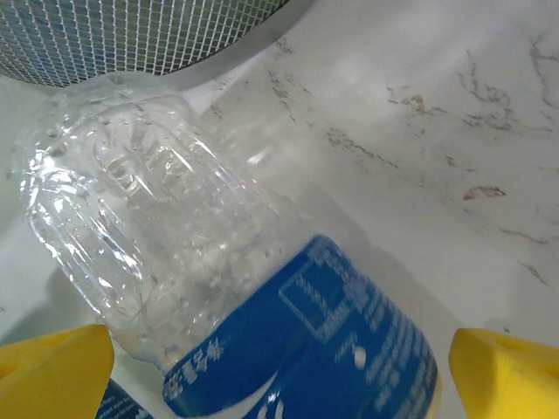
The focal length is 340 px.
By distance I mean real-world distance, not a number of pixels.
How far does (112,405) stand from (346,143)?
0.427 ft

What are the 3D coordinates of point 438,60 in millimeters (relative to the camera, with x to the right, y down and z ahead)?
(63, -60, 134)

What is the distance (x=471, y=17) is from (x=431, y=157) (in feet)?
0.191

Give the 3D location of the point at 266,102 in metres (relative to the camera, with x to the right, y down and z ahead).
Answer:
(-0.005, -0.045, 0.142)

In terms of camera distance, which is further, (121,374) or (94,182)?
(121,374)

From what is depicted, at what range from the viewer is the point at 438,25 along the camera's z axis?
13.5 cm

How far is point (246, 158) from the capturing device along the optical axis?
0.141 metres

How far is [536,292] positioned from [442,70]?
0.090 meters

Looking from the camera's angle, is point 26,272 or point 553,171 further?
point 26,272

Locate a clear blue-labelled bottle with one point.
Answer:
[263,289]

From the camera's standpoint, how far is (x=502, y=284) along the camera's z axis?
12.5 centimetres

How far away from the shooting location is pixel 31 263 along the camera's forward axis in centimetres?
15.0

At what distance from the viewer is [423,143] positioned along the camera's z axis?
0.434ft

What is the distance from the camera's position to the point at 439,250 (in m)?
0.129

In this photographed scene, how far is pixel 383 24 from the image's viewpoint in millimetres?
138

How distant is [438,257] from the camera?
12.8 centimetres

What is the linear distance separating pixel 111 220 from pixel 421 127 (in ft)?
0.389

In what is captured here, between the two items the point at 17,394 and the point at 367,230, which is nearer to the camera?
the point at 17,394
